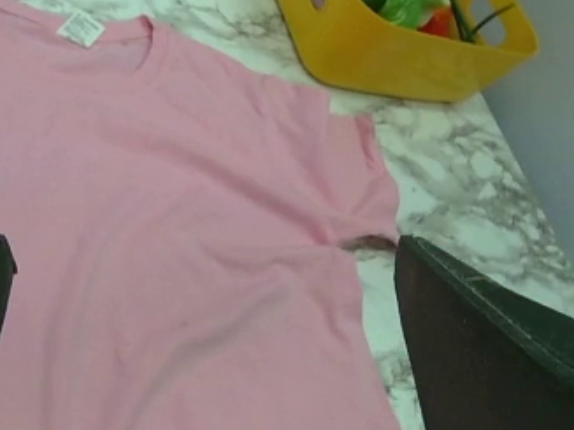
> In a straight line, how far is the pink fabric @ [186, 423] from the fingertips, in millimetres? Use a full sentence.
The pink fabric @ [186, 423] sits 367 mm from the gripper's fingertips.
